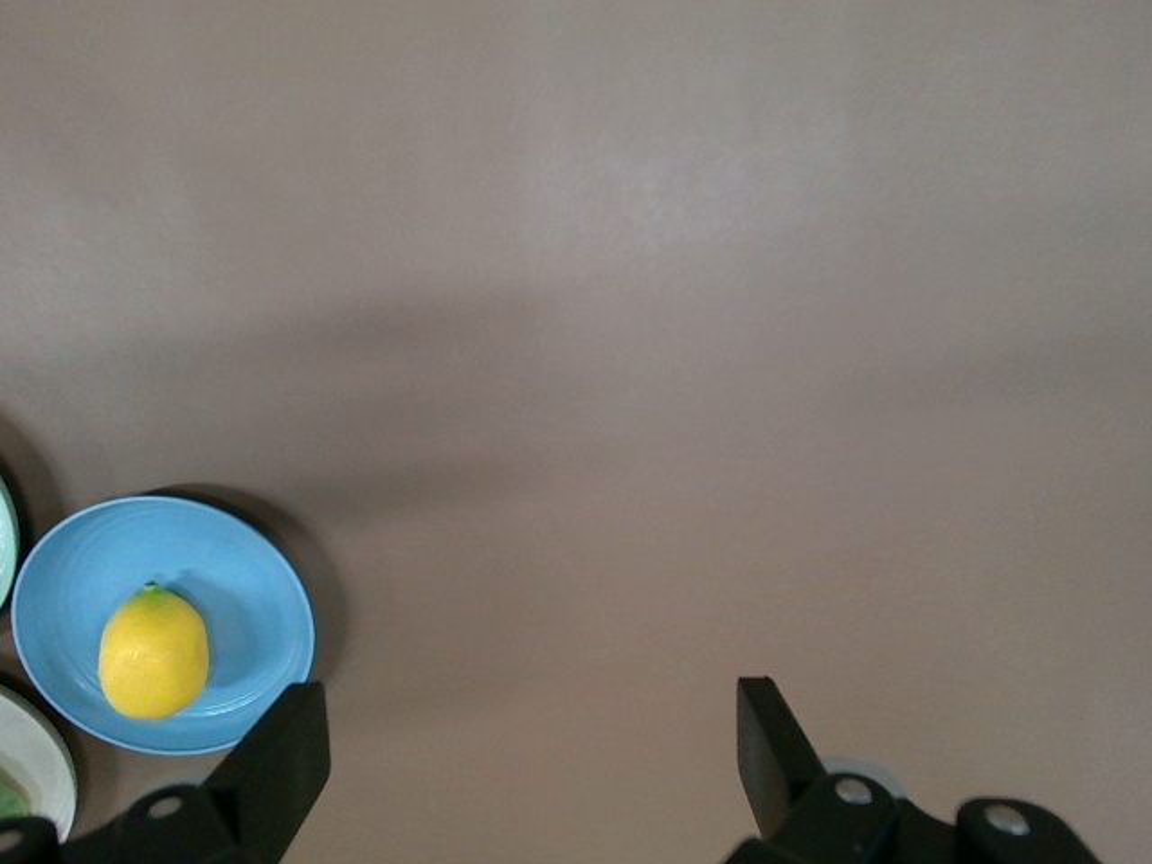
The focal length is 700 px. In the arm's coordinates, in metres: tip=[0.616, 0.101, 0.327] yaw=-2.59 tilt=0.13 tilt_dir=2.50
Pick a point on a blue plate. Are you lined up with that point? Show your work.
Blue plate: at (121, 544)
Going straight down, the gripper lands at: (535, 408)
Gap right in the picture ≈ -0.286 m
Gap up in the picture ≈ -0.085 m
Picture right, in the arm's axes = (cos(yaw), sin(yaw)) = (cos(-2.59), sin(-2.59)) = (-0.852, -0.524)
Picture up, in the arm's axes = (-sin(yaw), cos(yaw)) = (0.524, -0.852)
Move = gap right × picture right + gap up × picture up = -0.286 × (-0.852, -0.524) + (-0.085) × (0.524, -0.852) = (0.199, 0.222) m
Goal = tip + move = (0.616, 0.101) + (0.199, 0.222) = (0.815, 0.323) m
Distance to move = √(0.199² + 0.222²) = 0.298 m
Lined up (within 0.02 m)? 0.298 ≥ 0.02, so no
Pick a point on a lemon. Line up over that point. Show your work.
Lemon: at (153, 643)
Going straight down, the gripper lands at: (535, 408)
Gap right in the picture ≈ -0.249 m
Gap up in the picture ≈ -0.136 m
Picture right, in the arm's axes = (cos(yaw), sin(yaw)) = (cos(-2.59), sin(-2.59)) = (-0.852, -0.524)
Picture up, in the arm's axes = (-sin(yaw), cos(yaw)) = (0.524, -0.852)
Move = gap right × picture right + gap up × picture up = -0.249 × (-0.852, -0.524) + (-0.136) × (0.524, -0.852) = (0.141, 0.246) m
Goal = tip + move = (0.616, 0.101) + (0.141, 0.246) = (0.757, 0.347) m
Distance to move = √(0.141² + 0.246²) = 0.284 m
Lined up before moving (within 0.02 m)? 0.284 ≥ 0.02, so no
